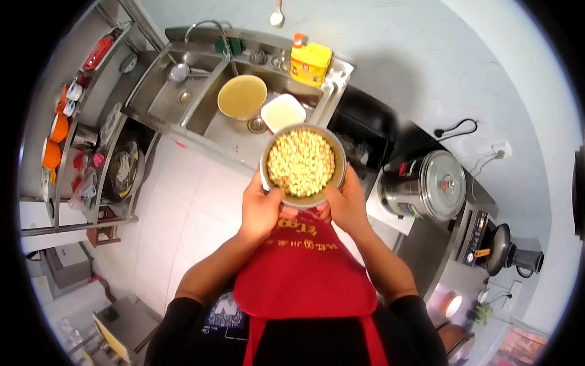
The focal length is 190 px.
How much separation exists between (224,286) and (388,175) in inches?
48.53

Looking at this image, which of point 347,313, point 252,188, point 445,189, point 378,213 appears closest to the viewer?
point 347,313

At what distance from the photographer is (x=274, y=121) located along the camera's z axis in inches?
32.99

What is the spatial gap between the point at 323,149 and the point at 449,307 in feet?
4.14

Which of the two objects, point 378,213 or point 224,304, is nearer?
point 224,304

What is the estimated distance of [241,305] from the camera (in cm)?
19.7

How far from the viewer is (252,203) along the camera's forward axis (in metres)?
0.31

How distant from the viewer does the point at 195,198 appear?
4.599ft

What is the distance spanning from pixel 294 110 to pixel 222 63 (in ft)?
1.47

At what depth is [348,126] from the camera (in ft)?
3.91

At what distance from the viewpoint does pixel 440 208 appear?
754mm

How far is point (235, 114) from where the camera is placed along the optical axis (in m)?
0.83

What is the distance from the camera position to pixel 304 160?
1.222ft

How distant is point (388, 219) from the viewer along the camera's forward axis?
1.25 m

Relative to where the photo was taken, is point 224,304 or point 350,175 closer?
point 224,304

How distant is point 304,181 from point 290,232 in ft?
0.37

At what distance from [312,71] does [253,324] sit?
0.77m

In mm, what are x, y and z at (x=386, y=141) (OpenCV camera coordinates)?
(536, -327, 1081)

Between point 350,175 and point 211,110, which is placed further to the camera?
point 211,110

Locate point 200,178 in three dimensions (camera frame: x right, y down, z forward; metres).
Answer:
(-0.857, -0.123, 1.393)

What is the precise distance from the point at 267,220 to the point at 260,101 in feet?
2.37

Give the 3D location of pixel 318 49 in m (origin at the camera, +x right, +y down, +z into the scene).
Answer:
(0.056, -0.509, 0.520)

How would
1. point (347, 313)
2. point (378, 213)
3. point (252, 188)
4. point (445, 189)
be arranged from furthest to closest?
point (378, 213) → point (445, 189) → point (252, 188) → point (347, 313)
